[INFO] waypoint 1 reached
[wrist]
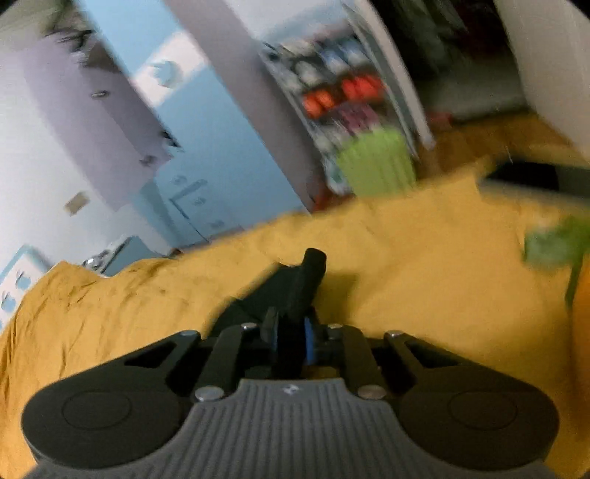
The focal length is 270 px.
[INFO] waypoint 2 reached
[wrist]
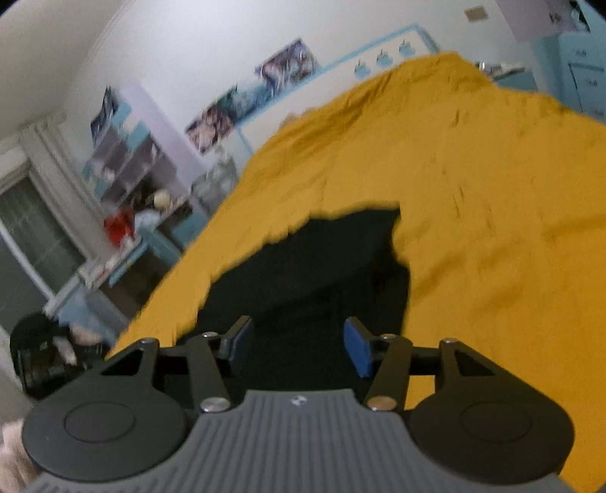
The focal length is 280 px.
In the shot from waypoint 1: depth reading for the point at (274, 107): 124.1 centimeters
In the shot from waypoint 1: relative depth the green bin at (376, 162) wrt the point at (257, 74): -18.2 centimeters
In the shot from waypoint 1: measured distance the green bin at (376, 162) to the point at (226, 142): 68.0 centimeters
